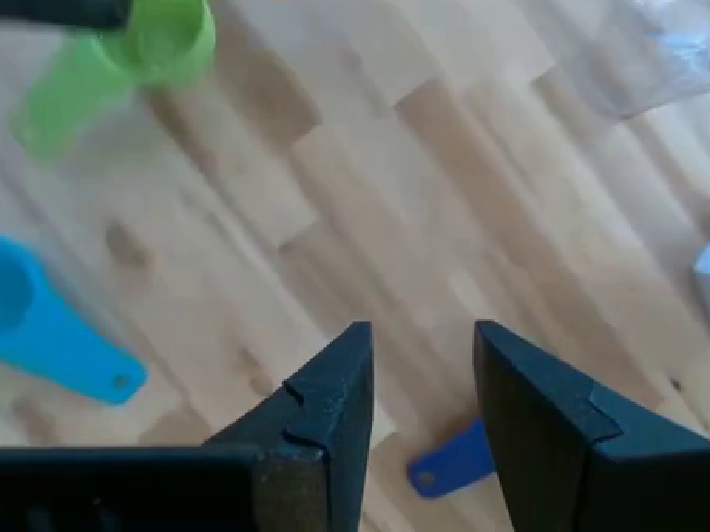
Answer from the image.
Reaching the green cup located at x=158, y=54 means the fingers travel 5.3 inches left, 2.5 inches up and 7.9 inches forward.
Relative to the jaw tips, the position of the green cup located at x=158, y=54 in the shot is higher.
